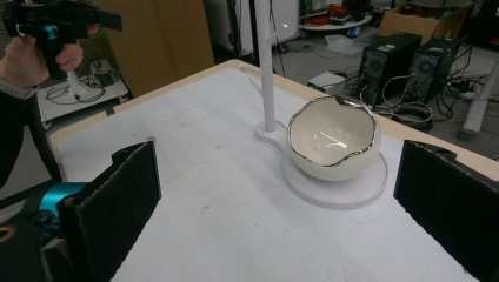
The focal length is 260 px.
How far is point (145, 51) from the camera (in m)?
1.876
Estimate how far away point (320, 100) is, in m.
0.406
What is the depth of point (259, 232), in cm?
35.0
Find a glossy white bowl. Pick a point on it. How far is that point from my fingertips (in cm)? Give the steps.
Where the fingertips would meet: at (269, 155), depth ~ 11.2 cm
Glossy white bowl: at (333, 128), depth ~ 41.1 cm
Ahead = object depth - fingertip depth = 41.1 - 11.2 = 29.9 cm
Right of the fingertips ~ 12.7 cm
Down from the fingertips ~ -2.6 cm
Total distance = sqrt(ahead**2 + right**2 + down**2) = sqrt(29.9**2 + 12.7**2 + (-2.6)**2) = 32.6 cm
